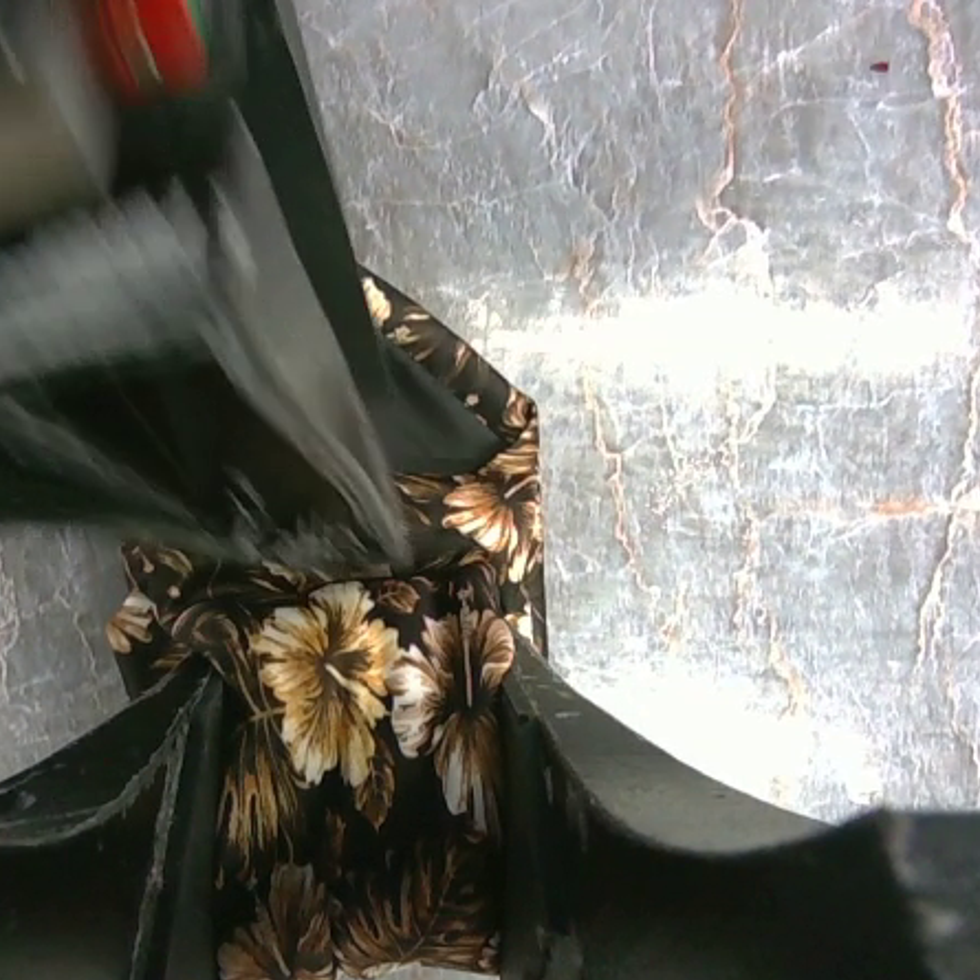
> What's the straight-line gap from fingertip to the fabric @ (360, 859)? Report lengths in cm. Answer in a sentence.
The straight-line distance between the gripper tips and the fabric @ (360, 859) is 4.3 cm.
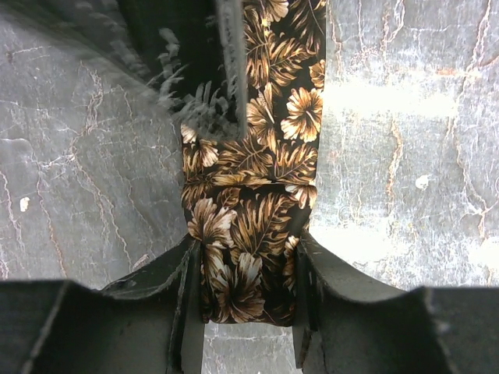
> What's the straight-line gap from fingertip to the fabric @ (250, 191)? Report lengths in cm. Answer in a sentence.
The straight-line distance between the gripper tips and the fabric @ (250, 191) is 3.1 cm.
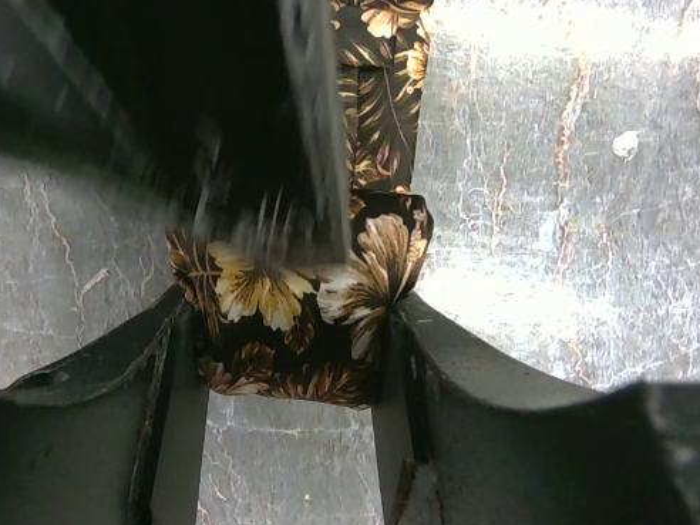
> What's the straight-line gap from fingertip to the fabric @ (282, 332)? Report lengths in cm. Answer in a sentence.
The straight-line distance between the gripper tips and the fabric @ (282, 332) is 4.2 cm.
